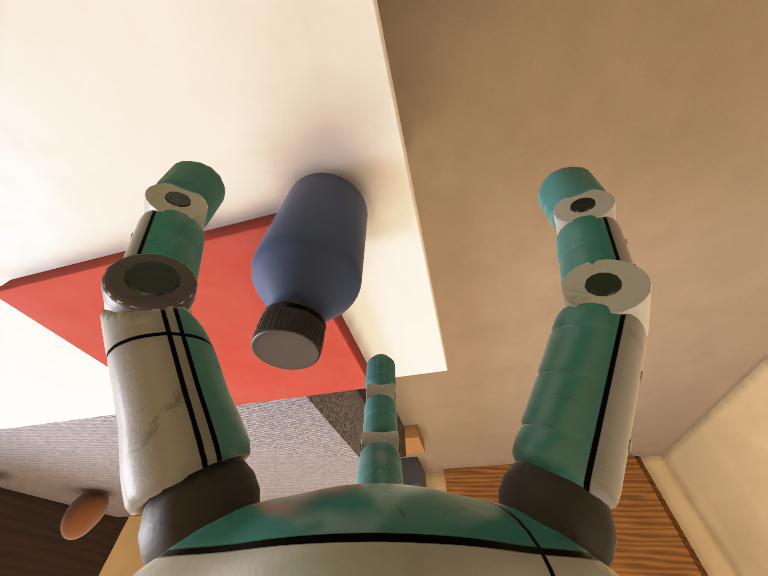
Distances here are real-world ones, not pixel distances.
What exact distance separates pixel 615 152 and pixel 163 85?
1104mm

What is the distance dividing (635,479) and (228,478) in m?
3.465

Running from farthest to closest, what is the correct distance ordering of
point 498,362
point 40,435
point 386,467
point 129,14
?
point 498,362 > point 40,435 > point 129,14 > point 386,467

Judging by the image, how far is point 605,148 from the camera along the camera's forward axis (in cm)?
86.0

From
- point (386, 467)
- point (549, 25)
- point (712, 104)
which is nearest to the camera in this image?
point (386, 467)

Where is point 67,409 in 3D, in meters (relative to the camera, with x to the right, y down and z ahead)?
(-0.445, 0.171, 0.416)

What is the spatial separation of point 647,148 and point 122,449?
48.15 inches

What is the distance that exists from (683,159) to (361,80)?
46.74 inches

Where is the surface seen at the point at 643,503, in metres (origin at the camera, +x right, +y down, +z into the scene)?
(1.996, 1.658, 2.277)

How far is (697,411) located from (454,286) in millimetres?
2112

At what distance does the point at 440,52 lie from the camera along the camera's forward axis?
2.343 ft

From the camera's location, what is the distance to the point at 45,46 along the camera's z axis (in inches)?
5.86

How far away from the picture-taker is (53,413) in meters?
0.425

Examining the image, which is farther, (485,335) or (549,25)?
(485,335)

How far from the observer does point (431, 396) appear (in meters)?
1.847

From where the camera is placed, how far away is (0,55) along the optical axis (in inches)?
5.95

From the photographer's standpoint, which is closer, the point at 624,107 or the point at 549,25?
the point at 549,25

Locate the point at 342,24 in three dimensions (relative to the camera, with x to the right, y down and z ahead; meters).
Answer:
(-0.020, -0.127, 0.143)

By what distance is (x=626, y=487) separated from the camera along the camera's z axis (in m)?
2.367

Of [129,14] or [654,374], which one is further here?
[654,374]

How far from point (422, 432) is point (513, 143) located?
79.80 inches

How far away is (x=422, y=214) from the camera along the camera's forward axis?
1.004 meters

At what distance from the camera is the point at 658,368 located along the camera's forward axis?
1.628 meters
